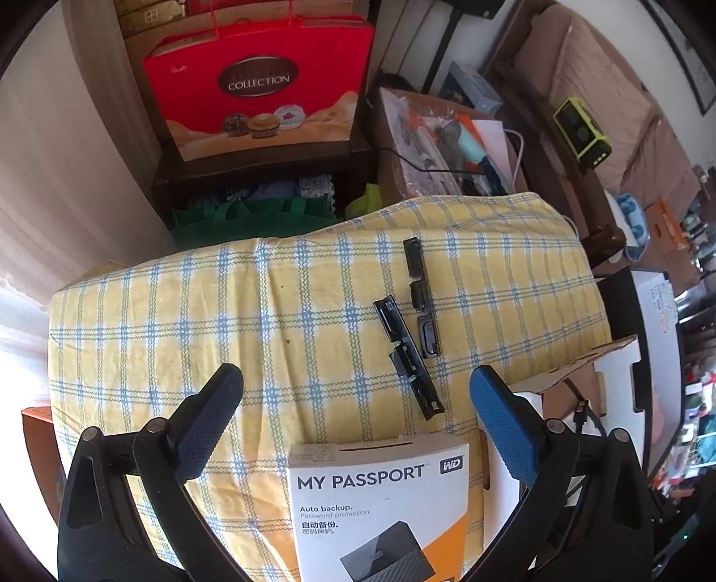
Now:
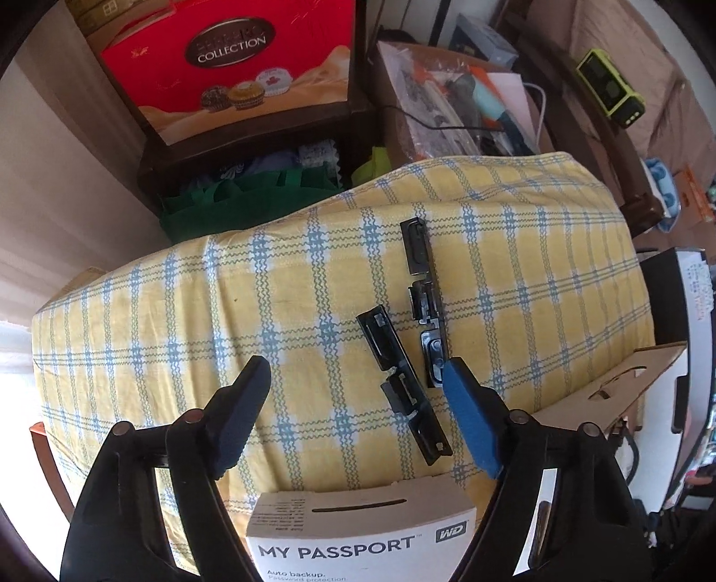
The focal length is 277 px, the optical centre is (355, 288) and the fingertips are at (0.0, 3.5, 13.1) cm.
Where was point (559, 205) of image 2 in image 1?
[521, 233]
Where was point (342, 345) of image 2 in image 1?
[361, 323]
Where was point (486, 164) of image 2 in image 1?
[465, 202]
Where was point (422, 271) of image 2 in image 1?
[418, 275]
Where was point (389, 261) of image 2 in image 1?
[395, 267]
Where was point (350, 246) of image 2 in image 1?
[368, 254]
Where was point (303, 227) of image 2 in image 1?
[335, 238]
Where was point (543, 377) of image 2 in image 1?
[510, 359]
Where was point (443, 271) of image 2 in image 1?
[432, 276]
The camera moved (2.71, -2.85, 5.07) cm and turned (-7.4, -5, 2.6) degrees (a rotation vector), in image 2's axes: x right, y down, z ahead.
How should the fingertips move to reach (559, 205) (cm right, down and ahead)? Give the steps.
In image 1: (521, 233)
Lens distortion: too large to triangulate
Depth ≈ 15.4 cm
Right of the camera ≈ 14.8 cm
Down from the camera ≈ -6.1 cm
From the fingertips = (right, down, depth) - fingertips = (14.8, -6.1, 15.4) - (0.0, 3.5, 13.1) = (14.8, -9.6, 2.3) cm
Between the fingers? no
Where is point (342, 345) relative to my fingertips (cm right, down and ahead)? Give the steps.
In image 1: (361, 323)
Lens distortion: small
Corrected for the turn = (361, 323) rotated by (7.4, 5, -2.6) degrees = (386, 286)
Shift in y = 286 - 345 = -59 px
Pixels from centre = 286 - 288 = -2 px
Depth = (focal length · move down - pixels from centre · move ahead) / shift = (277 · (-2.85) - (-2) · 5.07) / (-59) = (-789.45 - (-10.14)) / (-59) = -779.31 / (-59) = 13.2 cm
Right of the camera = (x - centre x) · depth / focal length = (342 - 355) · 13.2 / 277 = -0.6 cm
Down from the camera = (y - centre y) · depth / focal length = (345 - 288) · 13.2 / 277 = 2.7 cm
From the fingertips = (right, down, depth) - fingertips = (-0.6, 2.7, 13.2) - (0.0, 3.5, 13.1) = (-0.6, -0.8, 0.1) cm
Between the fingers? yes
